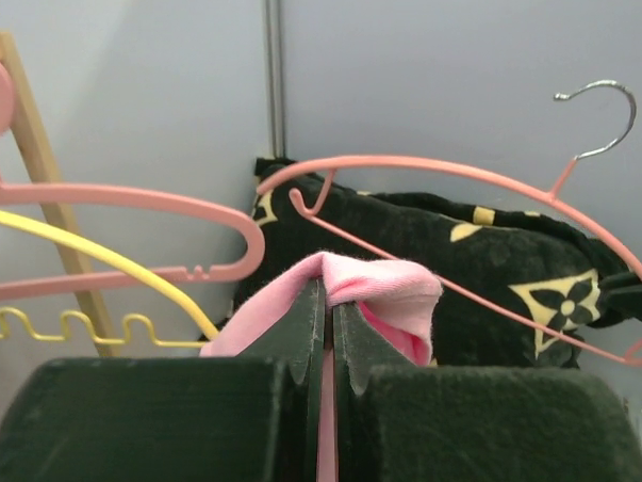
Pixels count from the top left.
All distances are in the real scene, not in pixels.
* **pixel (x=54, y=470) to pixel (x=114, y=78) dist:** 66 cm
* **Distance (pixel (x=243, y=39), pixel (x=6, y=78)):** 52 cm
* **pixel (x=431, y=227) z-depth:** 66 cm
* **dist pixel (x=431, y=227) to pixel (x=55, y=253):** 55 cm
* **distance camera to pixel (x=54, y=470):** 3 cm
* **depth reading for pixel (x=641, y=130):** 58 cm
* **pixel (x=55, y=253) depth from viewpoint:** 58 cm
